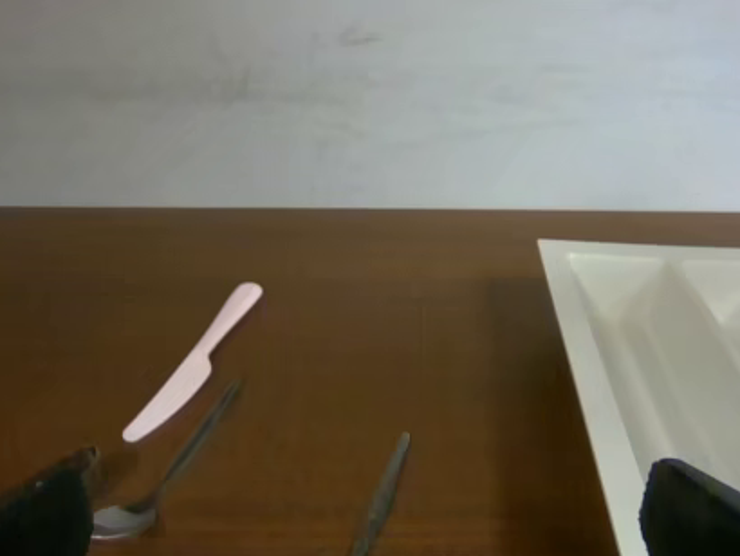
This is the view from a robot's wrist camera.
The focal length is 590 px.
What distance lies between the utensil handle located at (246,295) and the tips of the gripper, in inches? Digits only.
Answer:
14.8
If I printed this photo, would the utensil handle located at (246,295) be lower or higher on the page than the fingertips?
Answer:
Higher
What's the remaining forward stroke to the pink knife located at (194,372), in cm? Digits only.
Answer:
24.6
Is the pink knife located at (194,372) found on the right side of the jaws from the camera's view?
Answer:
No
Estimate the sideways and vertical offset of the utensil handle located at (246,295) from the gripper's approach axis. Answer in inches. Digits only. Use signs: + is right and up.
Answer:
-3.8, -5.3
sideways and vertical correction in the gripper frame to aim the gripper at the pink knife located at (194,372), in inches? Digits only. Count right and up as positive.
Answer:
-4.5, -5.7
